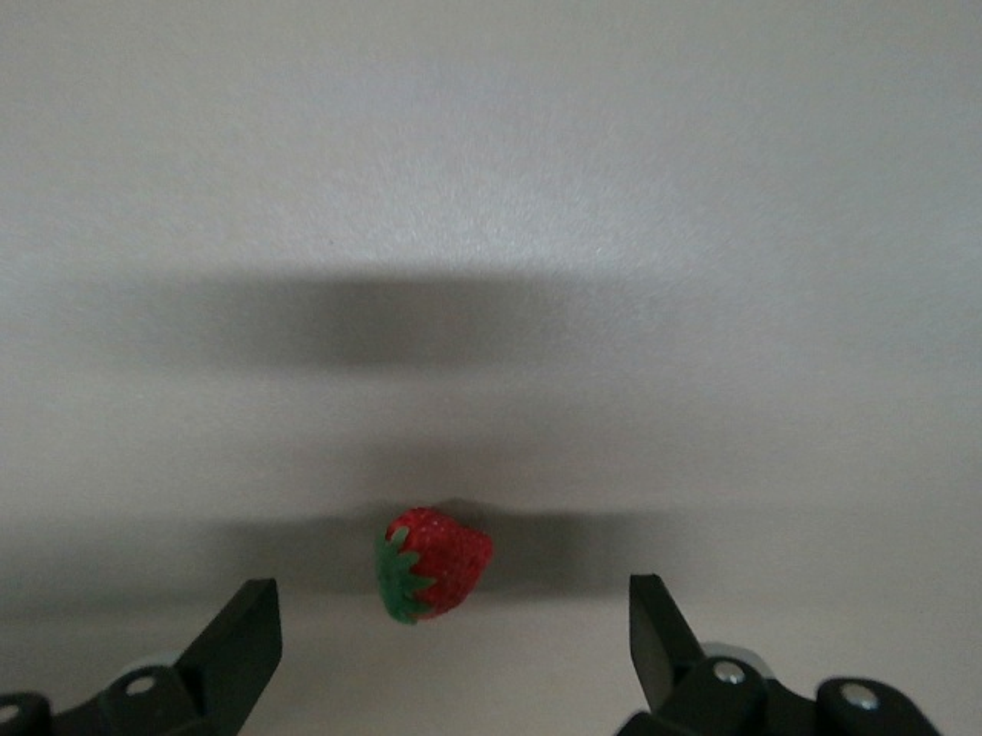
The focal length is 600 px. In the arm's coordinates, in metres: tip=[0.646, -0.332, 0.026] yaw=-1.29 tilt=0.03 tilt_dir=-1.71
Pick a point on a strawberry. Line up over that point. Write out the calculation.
Strawberry: at (431, 558)
Going straight down, the gripper lands at: (456, 570)
Offset right in the picture ≈ -0.007 m
Offset up in the picture ≈ 0.004 m
Picture right, in the arm's axes = (cos(yaw), sin(yaw)) = (cos(-1.29), sin(-1.29)) = (0.277, -0.961)
Picture up, in the arm's axes = (-sin(yaw), cos(yaw)) = (0.961, 0.277)
Move = offset right · picture right + offset up · picture up = -0.007 · (0.277, -0.961) + 0.004 · (0.961, 0.277) = (0.002, 0.008) m
Goal = tip + move = (0.646, -0.332) + (0.002, 0.008) = (0.648, -0.324) m
Length of the move = √(0.002² + 0.008²) = 0.008 m
Lined up already (within 0.02 m)? 0.008 < 0.02, so yes
